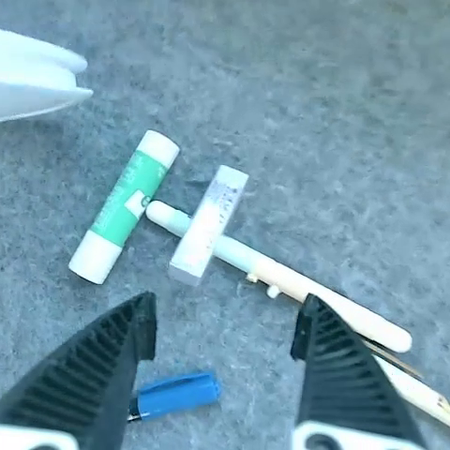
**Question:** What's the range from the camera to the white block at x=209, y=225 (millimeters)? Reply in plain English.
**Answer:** The depth of the white block at x=209, y=225 is 191 millimeters.

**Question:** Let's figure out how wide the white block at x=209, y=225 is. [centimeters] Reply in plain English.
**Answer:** The estimated width of the white block at x=209, y=225 is 1.5 centimeters.

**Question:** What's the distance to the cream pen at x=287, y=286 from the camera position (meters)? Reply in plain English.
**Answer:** The camera sees the cream pen at x=287, y=286 at a depth of 0.203 meters.

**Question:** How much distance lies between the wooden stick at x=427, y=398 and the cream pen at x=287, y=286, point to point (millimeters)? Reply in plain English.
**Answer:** A string stretched from the wooden stick at x=427, y=398 to the cream pen at x=287, y=286 would measure 79 millimeters.

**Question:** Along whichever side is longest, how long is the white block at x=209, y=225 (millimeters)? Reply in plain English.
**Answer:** Along its longest axis, the white block at x=209, y=225 measures 61 millimeters.

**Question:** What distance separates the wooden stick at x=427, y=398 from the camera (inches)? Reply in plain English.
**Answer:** The distance between the lens and the wooden stick at x=427, y=398 is 7.5 inches.

